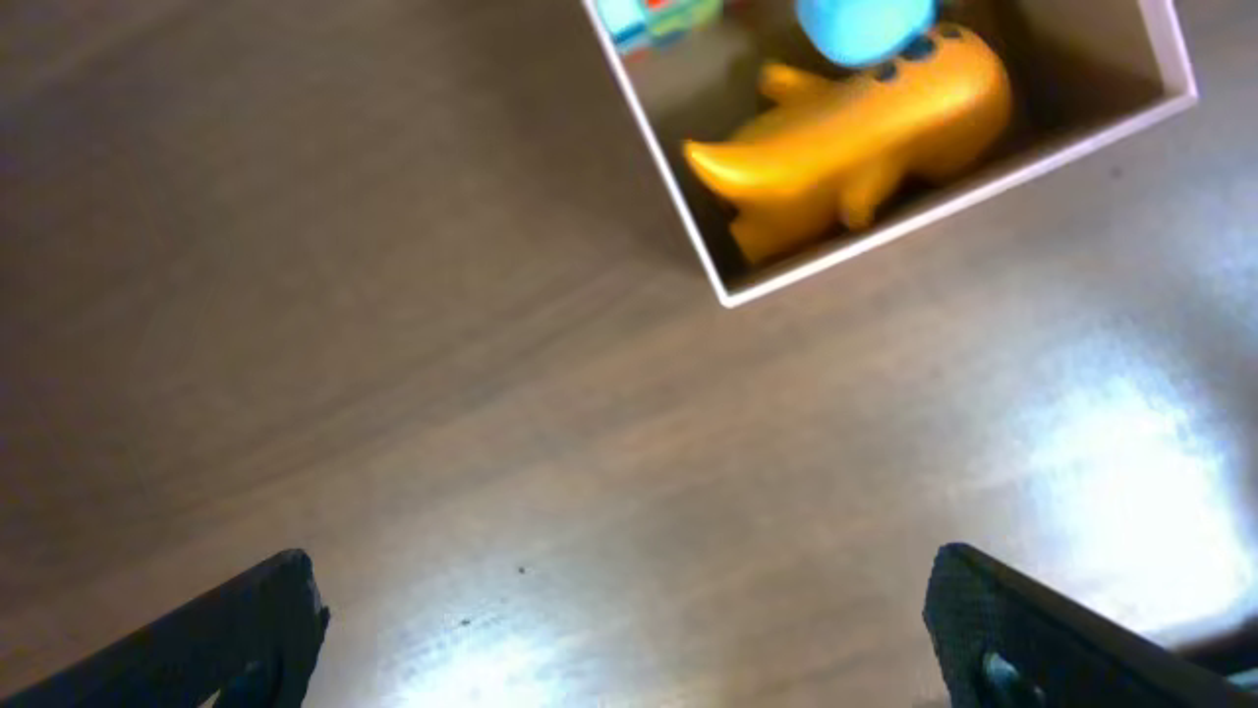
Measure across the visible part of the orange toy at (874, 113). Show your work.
True span ≈ 12.7 cm
Endpoints: (724, 198), (990, 49)
Span in pixels = √((990 − 724)² + (198 − 49)²) = 305 px
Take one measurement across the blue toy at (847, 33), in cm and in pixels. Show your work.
True span ≈ 5.0 cm
Endpoints: (806, 33), (924, 33)
Span in pixels = 924 − 806 = 118 px
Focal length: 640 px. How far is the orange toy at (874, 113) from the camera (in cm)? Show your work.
Distance = focal length × true span ÷ span in pixels = 640 × 12.7 ÷ 305 = 26.6 cm
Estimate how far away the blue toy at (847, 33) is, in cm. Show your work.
Distance = focal length × true span ÷ span in pixels = 640 × 5.0 ÷ 118 = 27.1 cm
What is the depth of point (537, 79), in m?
0.344
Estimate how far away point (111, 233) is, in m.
0.383
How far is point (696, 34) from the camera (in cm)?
33.2
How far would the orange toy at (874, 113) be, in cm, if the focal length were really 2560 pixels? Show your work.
Distance = focal length × true span ÷ span in pixels = 2560 × 12.7 ÷ 305 = 106.6 cm
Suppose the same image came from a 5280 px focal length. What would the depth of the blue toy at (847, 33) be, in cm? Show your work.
Distance = focal length × true span ÷ span in pixels = 5280 × 5.0 ÷ 118 = 223.7 cm
